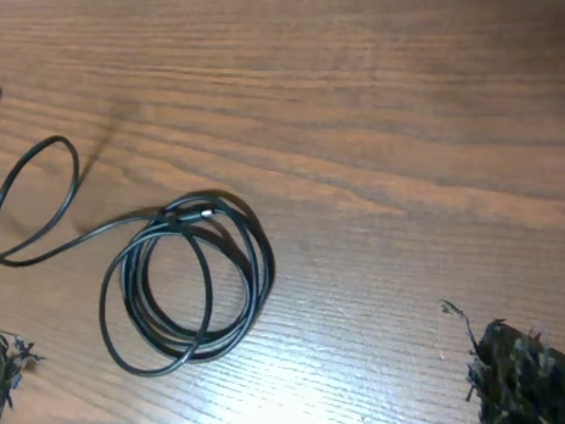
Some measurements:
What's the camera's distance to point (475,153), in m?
0.286 metres.
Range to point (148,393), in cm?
33.7 centimetres, roughly.
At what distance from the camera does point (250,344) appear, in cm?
Roughly 31.8 centimetres.
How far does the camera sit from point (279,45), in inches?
The depth is 12.7 inches.
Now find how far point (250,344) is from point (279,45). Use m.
It comes to 0.206 metres.
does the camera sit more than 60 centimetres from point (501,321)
No.
